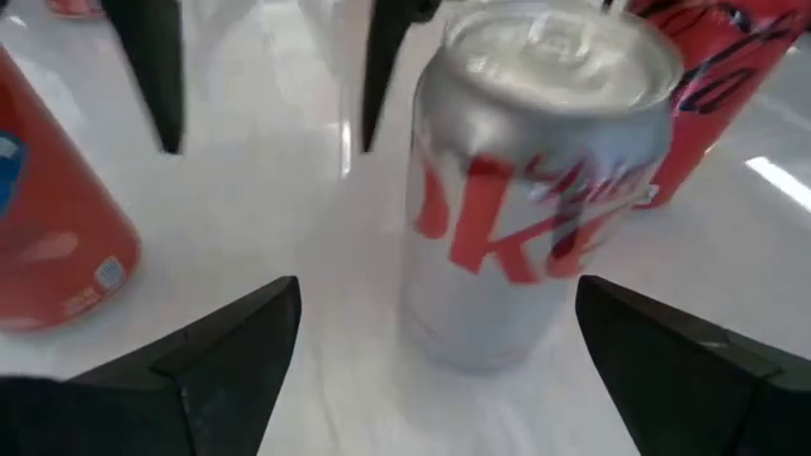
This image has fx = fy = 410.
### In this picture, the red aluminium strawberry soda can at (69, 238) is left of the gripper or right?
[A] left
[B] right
A

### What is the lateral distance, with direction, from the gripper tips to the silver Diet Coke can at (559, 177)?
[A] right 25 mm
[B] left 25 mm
A

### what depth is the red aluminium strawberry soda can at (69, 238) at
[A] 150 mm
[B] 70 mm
A

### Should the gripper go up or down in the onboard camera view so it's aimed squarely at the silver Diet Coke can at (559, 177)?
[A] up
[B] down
A

